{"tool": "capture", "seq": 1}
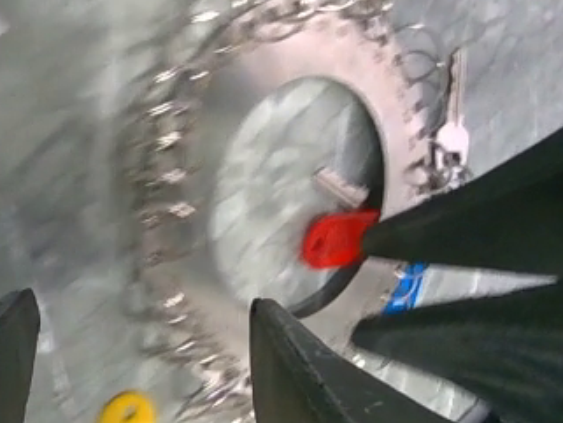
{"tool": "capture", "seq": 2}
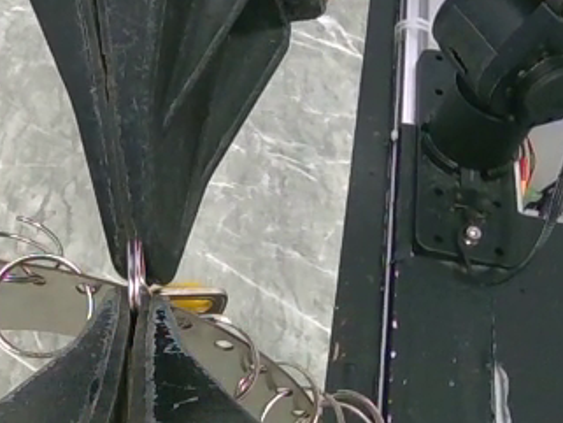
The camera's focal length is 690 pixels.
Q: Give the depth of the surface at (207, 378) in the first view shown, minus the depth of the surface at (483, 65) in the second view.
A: -197mm
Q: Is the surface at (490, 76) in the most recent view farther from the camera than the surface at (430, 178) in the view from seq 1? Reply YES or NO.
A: YES
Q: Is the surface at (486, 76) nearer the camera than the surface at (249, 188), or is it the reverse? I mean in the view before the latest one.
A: the surface at (249, 188)
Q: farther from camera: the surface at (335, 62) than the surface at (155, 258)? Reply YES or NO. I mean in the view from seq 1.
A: YES
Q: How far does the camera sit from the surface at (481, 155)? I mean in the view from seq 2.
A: 498mm
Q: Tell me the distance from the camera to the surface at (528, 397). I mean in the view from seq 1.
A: 213mm
